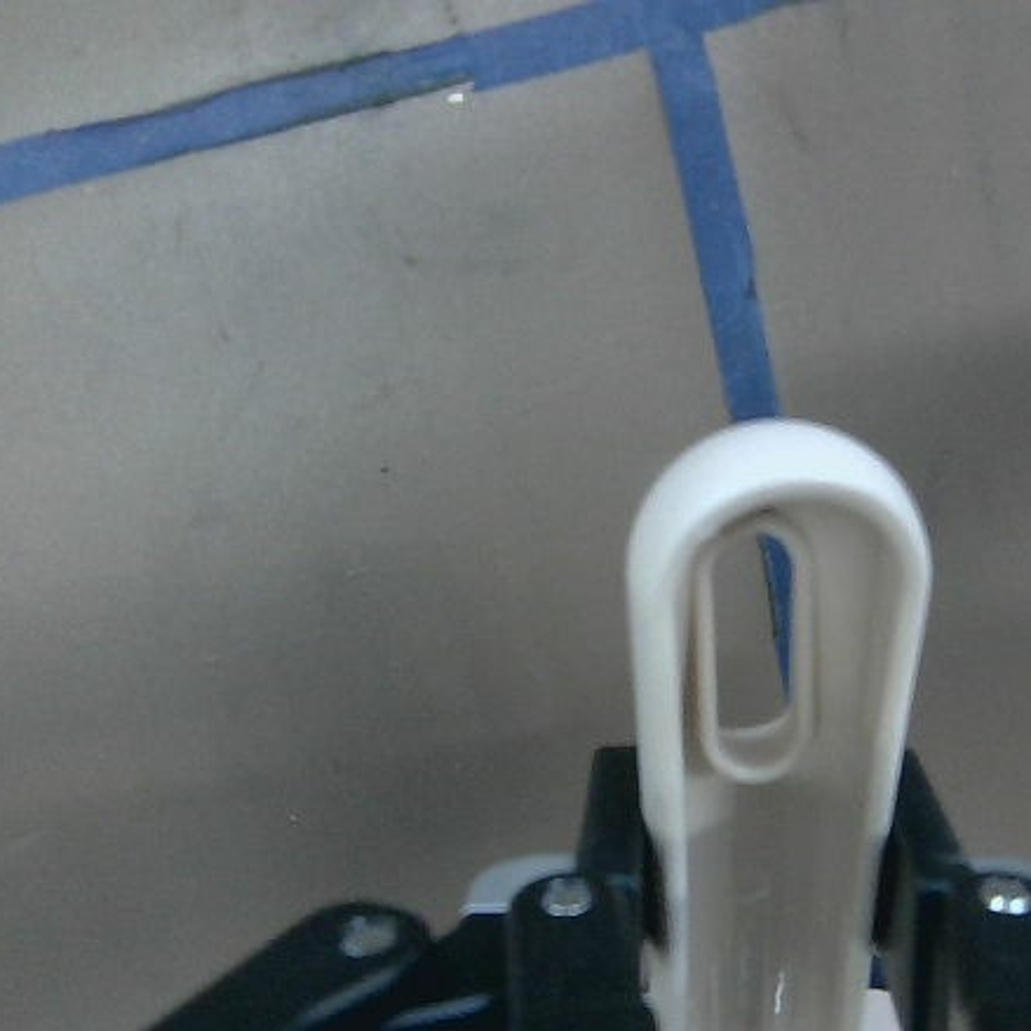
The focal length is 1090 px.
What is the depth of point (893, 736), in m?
0.13
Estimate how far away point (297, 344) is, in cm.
21.3
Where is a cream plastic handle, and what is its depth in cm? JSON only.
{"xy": [769, 816], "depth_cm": 15.4}
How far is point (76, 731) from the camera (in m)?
0.23
